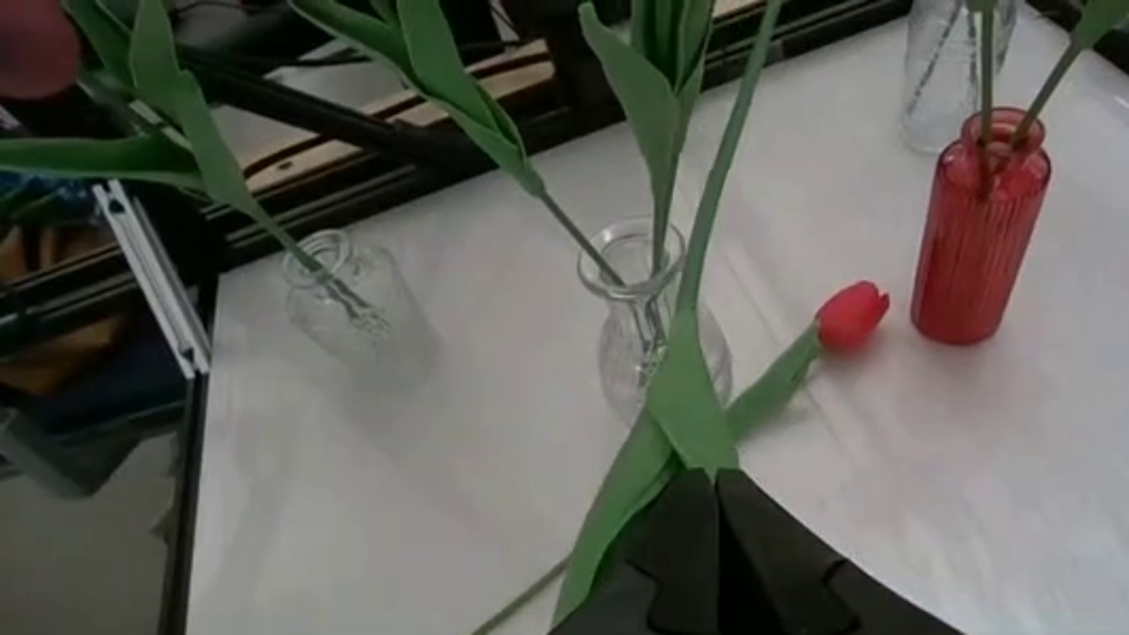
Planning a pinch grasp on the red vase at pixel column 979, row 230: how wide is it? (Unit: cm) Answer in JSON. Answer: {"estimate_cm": 5.0}
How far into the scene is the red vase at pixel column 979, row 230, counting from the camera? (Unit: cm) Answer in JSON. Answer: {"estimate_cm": 33.5}
